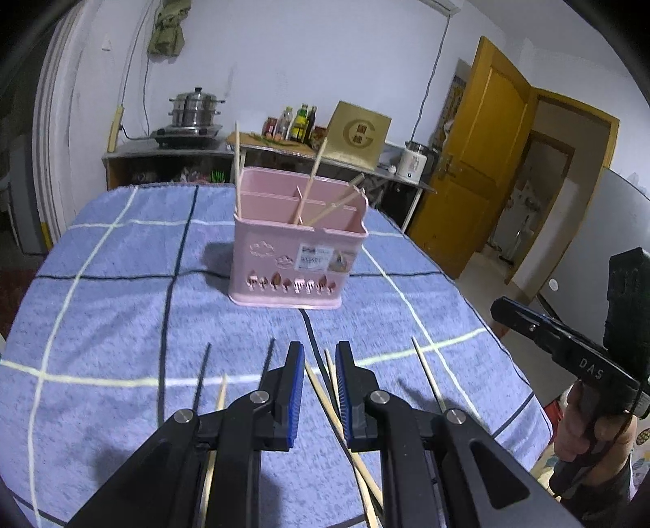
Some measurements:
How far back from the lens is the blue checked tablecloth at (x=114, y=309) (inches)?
8.5 inches

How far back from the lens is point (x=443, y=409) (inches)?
9.4 inches

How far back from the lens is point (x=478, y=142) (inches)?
48.4 inches

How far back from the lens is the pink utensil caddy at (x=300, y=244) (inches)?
10.2 inches

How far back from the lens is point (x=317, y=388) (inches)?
9.1 inches

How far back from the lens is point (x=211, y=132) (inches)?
37.7 inches

